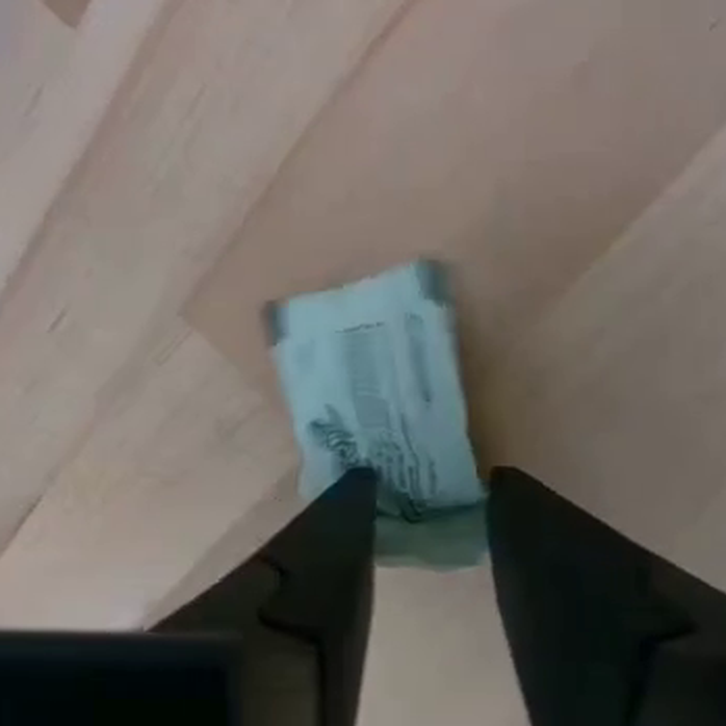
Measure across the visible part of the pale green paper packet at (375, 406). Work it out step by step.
Physical span: about 4.6 cm
Edges: (353, 283), (404, 564)
Apparent span = sqrt((404 - 353)^2 + (564 - 283)^2) = 286 px
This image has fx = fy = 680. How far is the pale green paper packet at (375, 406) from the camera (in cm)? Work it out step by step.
Depth = focal length * physical span / apparent span = 680 * 4.6 / 286 = 10.9 cm
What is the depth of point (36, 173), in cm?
12.5
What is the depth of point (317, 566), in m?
0.071
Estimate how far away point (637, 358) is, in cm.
10.6
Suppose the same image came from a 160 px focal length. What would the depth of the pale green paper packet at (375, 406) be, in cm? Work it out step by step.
Depth = focal length * physical span / apparent span = 160 * 4.6 / 286 = 2.6 cm
